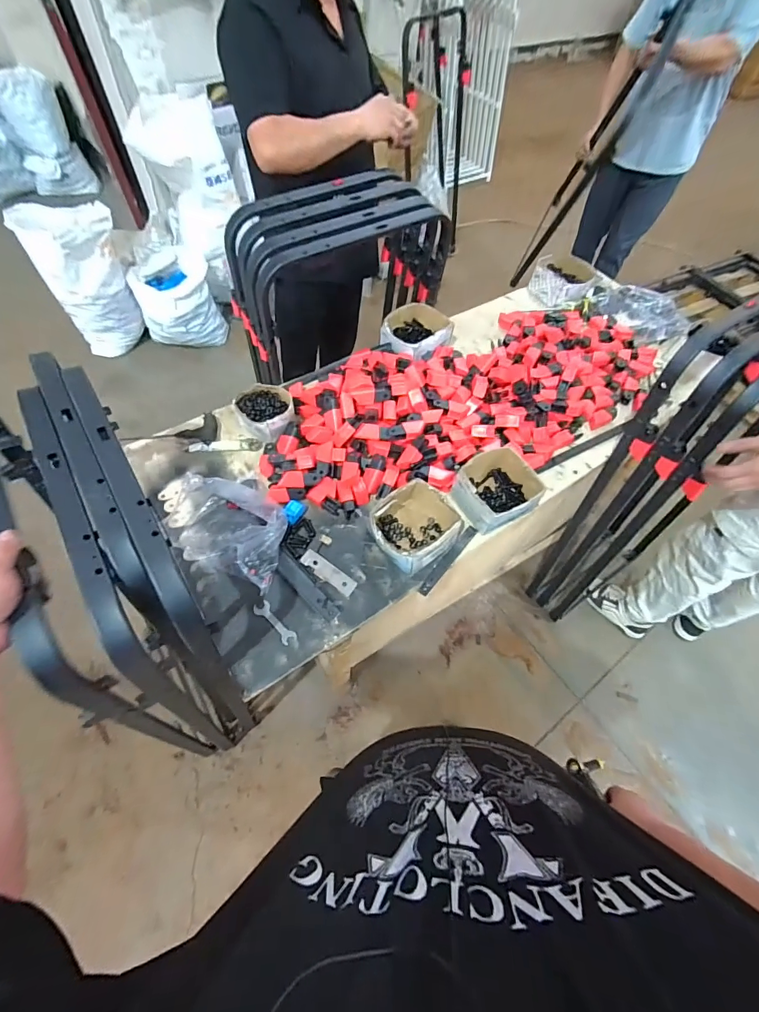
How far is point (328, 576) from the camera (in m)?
0.775
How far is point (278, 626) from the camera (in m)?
0.730
